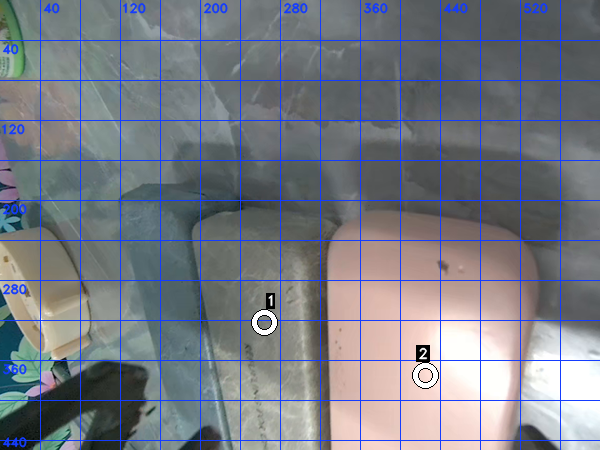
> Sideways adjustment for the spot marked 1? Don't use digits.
Four centimetres left
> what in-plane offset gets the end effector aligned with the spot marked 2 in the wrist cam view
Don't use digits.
Two centimetres right; one centimetre up
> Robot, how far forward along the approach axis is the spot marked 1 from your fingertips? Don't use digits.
Five centimetres
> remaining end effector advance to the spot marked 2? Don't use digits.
Two centimetres
